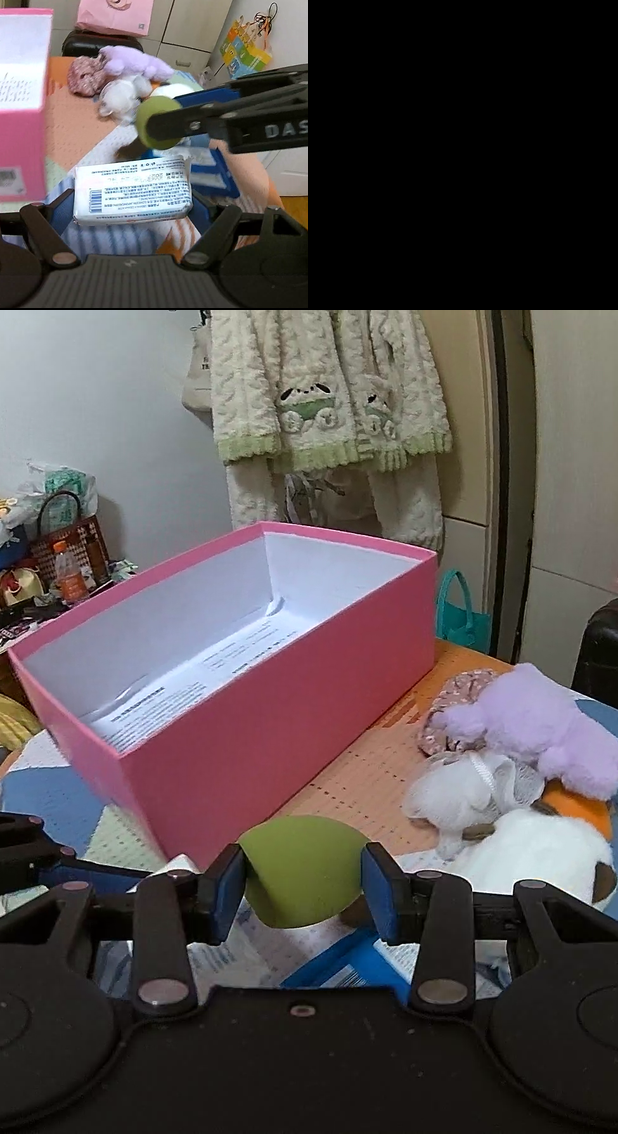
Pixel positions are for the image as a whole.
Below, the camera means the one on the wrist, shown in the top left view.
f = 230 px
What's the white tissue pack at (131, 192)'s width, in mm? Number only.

40

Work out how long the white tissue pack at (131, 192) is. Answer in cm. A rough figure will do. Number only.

7

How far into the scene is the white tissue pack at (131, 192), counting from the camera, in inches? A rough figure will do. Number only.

5

